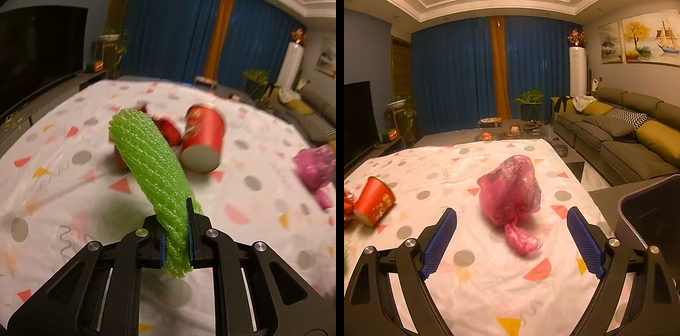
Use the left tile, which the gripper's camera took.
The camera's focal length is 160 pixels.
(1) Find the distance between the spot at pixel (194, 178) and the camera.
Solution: 20.3 cm
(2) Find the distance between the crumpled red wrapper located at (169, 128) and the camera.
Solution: 17.6 cm
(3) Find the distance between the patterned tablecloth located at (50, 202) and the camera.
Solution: 14.4 cm
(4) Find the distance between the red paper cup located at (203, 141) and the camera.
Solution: 18.1 cm
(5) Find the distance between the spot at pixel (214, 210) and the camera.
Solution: 17.1 cm
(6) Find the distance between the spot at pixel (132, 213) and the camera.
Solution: 15.6 cm
